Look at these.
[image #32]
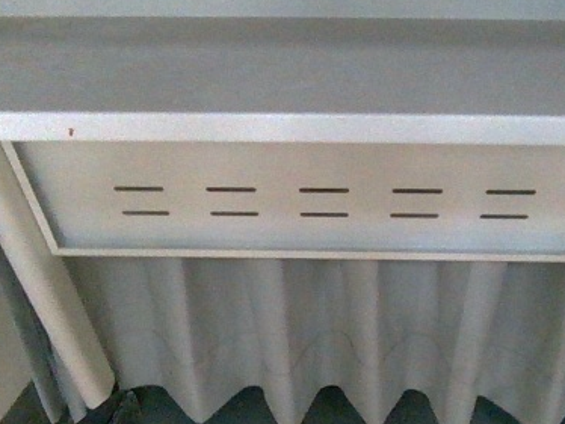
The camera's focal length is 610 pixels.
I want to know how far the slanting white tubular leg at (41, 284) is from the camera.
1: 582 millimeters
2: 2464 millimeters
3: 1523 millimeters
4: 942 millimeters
1
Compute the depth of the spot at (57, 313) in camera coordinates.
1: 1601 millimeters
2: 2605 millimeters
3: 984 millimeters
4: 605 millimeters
4
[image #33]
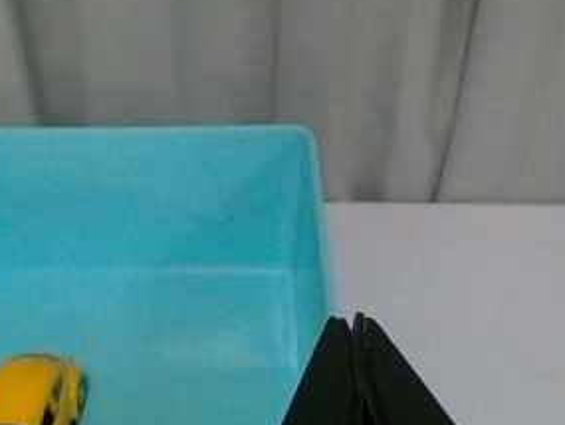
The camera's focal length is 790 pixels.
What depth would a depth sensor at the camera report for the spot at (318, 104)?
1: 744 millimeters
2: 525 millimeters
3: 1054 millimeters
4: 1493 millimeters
2
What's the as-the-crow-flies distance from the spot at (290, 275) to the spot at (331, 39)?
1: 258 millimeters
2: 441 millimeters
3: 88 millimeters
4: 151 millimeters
4
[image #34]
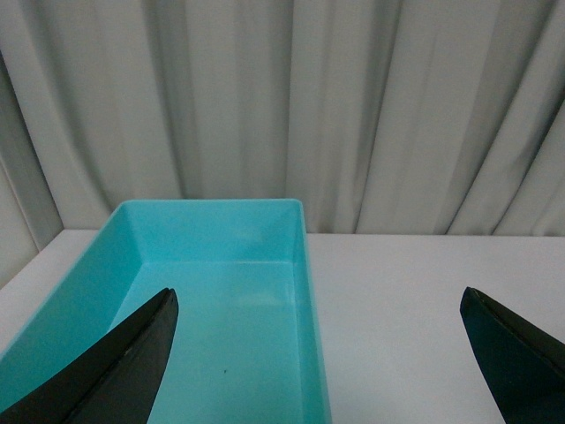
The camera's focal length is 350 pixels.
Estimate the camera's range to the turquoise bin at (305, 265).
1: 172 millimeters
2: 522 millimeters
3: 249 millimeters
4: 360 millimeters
4
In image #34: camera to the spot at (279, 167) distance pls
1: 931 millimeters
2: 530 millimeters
2
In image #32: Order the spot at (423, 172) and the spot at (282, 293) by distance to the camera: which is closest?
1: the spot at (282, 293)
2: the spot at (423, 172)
2
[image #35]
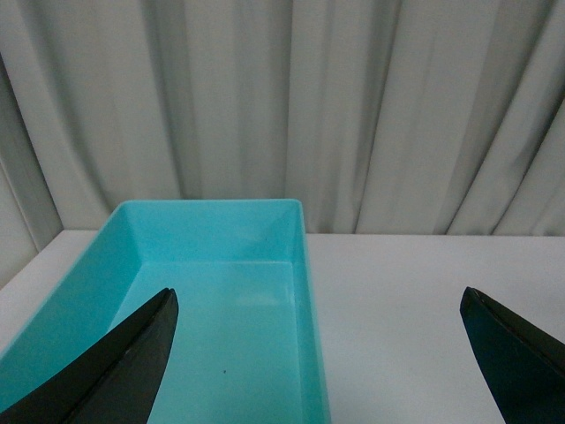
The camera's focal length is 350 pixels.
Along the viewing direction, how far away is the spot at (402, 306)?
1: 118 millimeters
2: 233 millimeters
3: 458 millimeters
3
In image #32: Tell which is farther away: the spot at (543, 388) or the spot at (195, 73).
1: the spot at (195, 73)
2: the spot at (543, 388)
2
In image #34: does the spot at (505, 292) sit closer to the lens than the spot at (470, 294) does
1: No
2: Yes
1
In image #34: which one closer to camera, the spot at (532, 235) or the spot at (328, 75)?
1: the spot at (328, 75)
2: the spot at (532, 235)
1
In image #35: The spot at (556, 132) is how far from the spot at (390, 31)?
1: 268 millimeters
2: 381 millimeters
1
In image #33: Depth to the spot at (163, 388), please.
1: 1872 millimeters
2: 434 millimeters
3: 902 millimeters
2
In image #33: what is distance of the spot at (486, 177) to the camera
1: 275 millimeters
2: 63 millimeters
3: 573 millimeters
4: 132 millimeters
3
